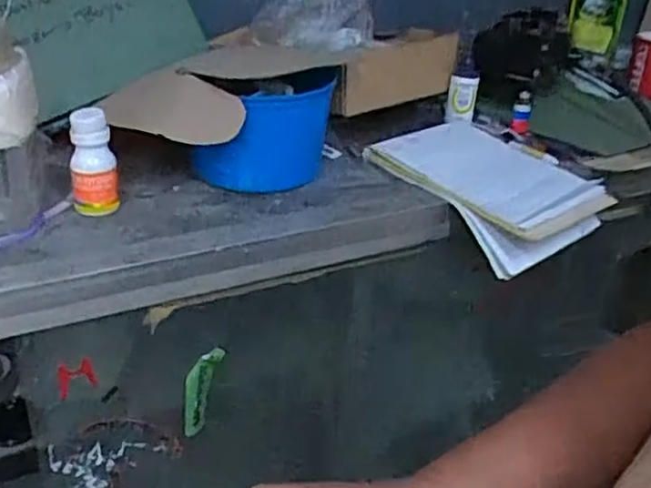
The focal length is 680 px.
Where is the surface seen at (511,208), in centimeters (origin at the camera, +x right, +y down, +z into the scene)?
(18.5, -3.5, 69.3)

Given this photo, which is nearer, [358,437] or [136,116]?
[136,116]

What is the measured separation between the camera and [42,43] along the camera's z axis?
0.753 metres

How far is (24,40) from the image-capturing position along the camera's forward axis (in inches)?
29.19

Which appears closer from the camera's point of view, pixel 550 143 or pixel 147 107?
pixel 147 107

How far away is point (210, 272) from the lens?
599 millimetres

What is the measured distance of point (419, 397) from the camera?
908mm

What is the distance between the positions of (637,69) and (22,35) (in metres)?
0.865

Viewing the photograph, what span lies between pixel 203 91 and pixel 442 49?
0.391m

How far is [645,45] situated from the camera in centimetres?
104.8

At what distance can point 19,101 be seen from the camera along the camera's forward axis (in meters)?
0.526

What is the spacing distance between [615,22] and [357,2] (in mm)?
459

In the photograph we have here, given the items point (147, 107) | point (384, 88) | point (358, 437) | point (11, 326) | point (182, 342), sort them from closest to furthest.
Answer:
point (11, 326) < point (147, 107) < point (182, 342) < point (384, 88) < point (358, 437)

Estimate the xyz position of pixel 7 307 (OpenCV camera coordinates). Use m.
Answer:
(-0.247, 0.049, 0.518)

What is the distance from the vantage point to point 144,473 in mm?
763

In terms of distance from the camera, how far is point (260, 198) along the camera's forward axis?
682 mm

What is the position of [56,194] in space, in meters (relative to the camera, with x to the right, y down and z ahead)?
(-0.259, -0.048, 0.647)

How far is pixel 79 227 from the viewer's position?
2.006 feet

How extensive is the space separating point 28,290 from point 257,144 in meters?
0.250

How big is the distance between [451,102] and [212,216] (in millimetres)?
397

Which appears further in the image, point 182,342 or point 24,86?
point 182,342

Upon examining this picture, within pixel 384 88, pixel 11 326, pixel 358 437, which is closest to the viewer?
pixel 11 326

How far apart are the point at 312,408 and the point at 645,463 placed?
1.943ft
